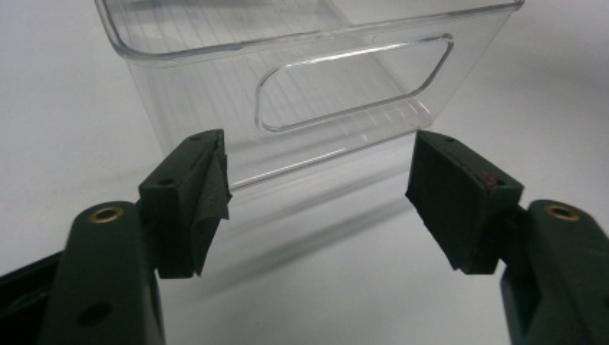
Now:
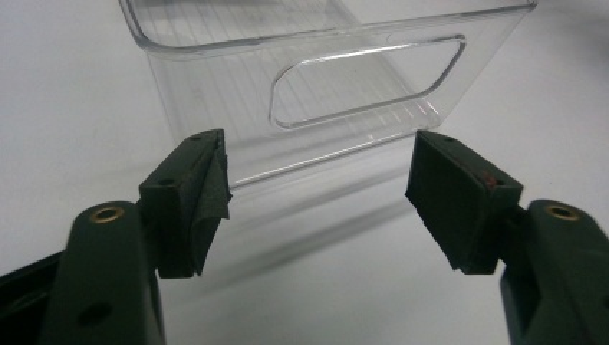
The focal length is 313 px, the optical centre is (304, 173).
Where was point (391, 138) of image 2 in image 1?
[383, 138]
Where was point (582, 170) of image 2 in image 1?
[573, 166]
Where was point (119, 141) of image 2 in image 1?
[108, 148]
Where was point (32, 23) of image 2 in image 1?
[17, 29]
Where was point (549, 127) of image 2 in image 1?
[540, 123]
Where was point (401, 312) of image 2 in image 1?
[395, 313]
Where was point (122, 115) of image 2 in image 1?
[111, 121]
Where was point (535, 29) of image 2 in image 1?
[524, 26]
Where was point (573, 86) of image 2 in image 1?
[563, 83]
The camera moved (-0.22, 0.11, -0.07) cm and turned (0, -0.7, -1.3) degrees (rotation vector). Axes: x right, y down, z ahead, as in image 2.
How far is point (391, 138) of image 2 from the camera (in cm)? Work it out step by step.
In image 1: (383, 138)
Lens distortion: small
With the camera's turn undone = (383, 138) rotated by (0, 0.7, 1.3) degrees = (388, 140)
Disparity in x = 388 - 391 = -3 px, too small to triangulate
Estimated depth: about 18.4 cm
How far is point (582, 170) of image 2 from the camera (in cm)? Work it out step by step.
In image 1: (573, 166)
Lens distortion: small
With the camera's turn undone = (573, 166) rotated by (0, 0.7, 1.3) degrees = (580, 172)
Disparity in x = 580 - 582 = -2 px, too small to triangulate
Estimated depth: about 19.5 cm
